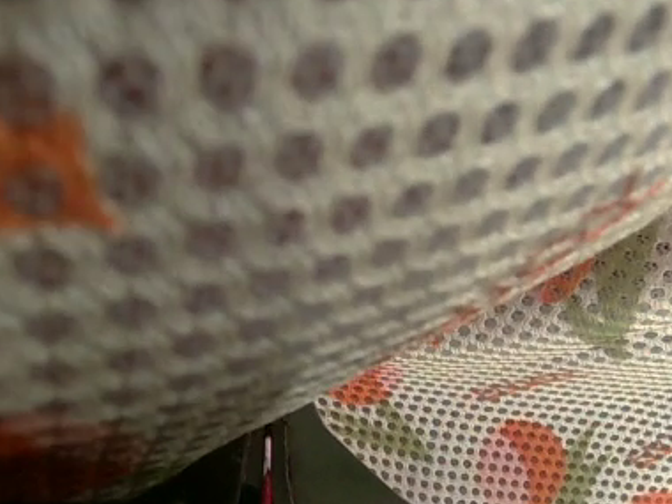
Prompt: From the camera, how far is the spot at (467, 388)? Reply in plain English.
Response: The distance from the camera to the spot at (467, 388) comes out to 171mm.

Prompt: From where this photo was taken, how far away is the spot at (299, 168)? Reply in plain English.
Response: Relative to the camera, the spot at (299, 168) sits at a depth of 54mm.

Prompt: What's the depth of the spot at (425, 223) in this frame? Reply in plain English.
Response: Looking through the camera, the spot at (425, 223) is about 64mm away.

